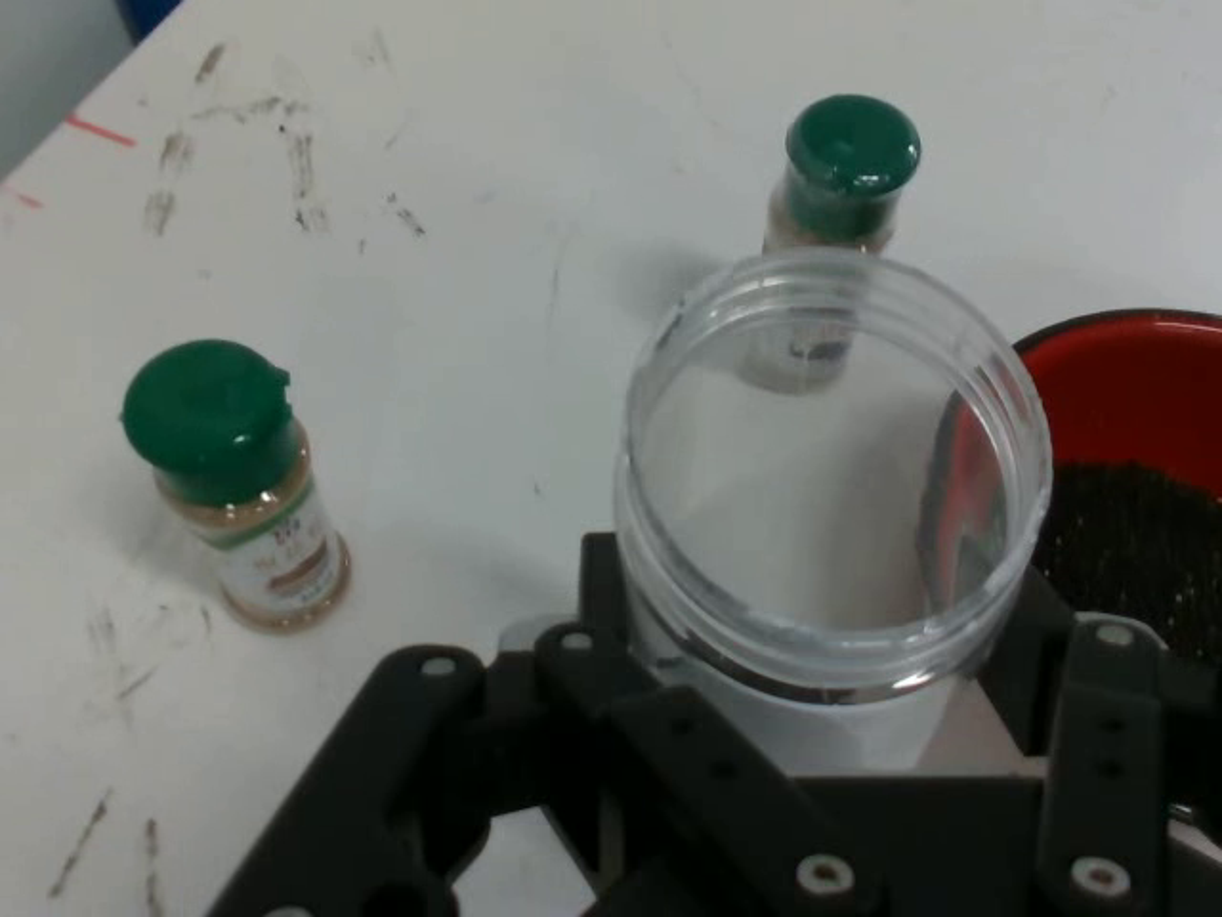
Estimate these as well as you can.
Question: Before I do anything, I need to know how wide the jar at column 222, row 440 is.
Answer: about 35 millimeters

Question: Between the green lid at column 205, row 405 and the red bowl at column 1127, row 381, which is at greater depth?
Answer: the red bowl

